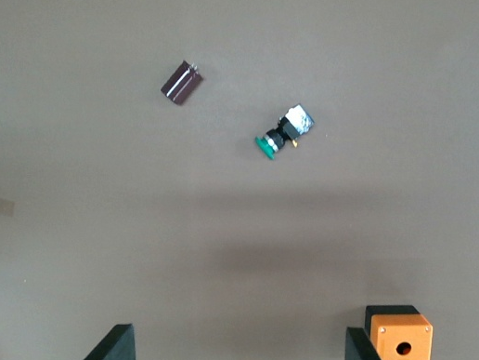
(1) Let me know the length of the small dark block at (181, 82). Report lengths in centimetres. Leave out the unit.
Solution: 5.6
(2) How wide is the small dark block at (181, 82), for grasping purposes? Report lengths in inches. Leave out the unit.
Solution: 1.3
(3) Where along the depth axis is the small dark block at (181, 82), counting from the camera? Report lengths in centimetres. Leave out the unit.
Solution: 47.2
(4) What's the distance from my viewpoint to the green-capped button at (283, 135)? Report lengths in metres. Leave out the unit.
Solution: 0.487
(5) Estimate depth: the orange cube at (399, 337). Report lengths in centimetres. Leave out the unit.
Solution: 50.4
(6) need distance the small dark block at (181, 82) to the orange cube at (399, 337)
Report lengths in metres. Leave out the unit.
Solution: 0.460
